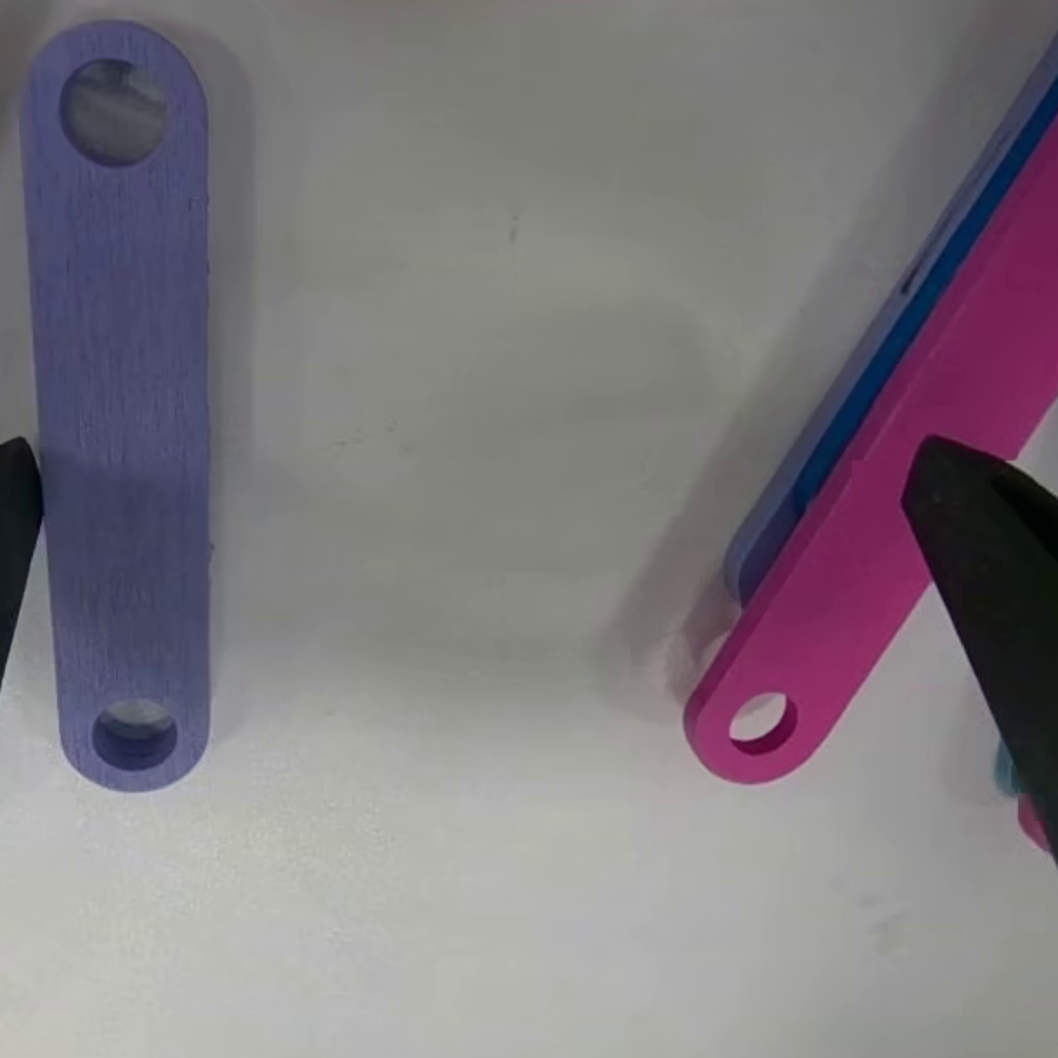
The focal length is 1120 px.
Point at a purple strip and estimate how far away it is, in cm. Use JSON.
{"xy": [116, 409], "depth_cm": 11.9}
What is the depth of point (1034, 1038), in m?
0.200
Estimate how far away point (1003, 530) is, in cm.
10.0
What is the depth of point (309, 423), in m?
0.131
